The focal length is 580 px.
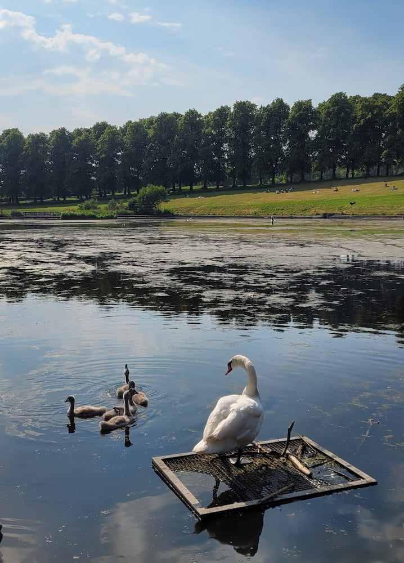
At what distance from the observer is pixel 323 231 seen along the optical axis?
57.8 m

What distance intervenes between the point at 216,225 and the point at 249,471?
66702 millimetres

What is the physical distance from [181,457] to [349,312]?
1154cm

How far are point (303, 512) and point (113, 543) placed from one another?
2.29 metres

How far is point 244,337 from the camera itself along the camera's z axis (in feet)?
49.6

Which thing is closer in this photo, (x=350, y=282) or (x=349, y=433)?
(x=349, y=433)

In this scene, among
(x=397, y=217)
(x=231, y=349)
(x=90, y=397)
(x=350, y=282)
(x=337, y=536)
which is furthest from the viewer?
(x=397, y=217)

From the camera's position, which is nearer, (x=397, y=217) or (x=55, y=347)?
(x=55, y=347)

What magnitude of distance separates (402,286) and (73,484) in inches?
729

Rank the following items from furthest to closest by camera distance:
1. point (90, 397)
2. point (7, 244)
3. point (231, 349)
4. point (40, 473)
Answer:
point (7, 244) > point (231, 349) > point (90, 397) > point (40, 473)

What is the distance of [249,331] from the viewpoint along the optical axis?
15883 millimetres

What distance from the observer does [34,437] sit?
9.16m

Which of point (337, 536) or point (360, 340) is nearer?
point (337, 536)

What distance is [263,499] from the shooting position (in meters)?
7.00

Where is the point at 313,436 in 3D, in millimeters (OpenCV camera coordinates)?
(1736, 2413, 9062)

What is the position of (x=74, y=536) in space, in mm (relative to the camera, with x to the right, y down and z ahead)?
(-1430, 2864, 6512)

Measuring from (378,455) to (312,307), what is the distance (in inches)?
441

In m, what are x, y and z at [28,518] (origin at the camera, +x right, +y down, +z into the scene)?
(-2.05, 2.80, 6.85)

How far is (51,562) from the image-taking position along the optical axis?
6074mm

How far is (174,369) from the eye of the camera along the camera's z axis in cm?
1253

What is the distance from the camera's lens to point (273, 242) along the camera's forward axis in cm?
4472

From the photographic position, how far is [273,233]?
55.0 metres

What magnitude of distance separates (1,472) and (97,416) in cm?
231
